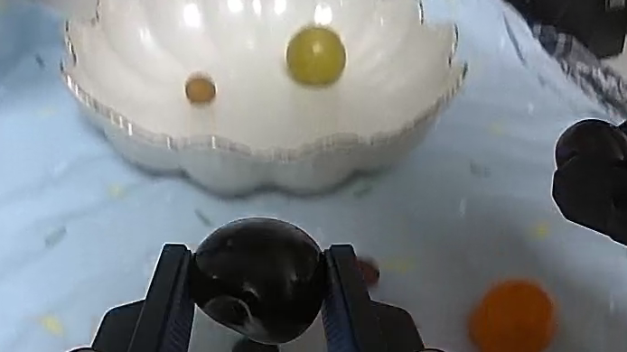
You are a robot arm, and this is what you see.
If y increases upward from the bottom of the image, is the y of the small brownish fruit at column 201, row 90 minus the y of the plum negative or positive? positive
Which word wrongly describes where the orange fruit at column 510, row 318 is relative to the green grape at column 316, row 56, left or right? left
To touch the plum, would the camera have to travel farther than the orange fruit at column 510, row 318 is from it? no
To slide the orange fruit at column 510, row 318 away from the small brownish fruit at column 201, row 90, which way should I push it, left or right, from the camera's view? right
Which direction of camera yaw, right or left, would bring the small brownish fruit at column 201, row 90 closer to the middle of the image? left
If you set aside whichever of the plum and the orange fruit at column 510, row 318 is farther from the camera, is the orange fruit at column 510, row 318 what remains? no
